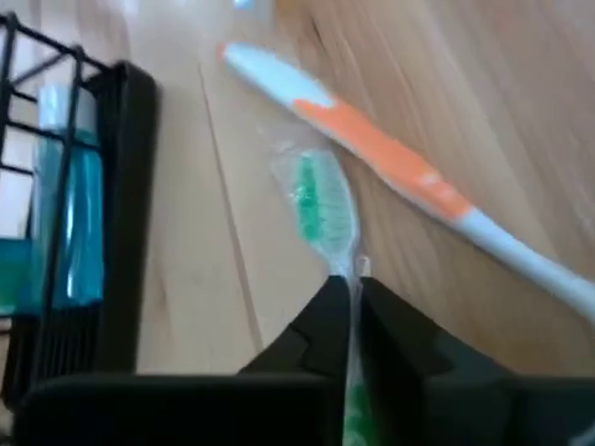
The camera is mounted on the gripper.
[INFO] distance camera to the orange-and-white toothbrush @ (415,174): 0.094 m
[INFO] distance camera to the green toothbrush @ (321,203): 0.112 m
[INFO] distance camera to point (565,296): 0.075 m
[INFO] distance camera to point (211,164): 0.144 m
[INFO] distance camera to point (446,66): 0.096 m
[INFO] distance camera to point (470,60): 0.093 m
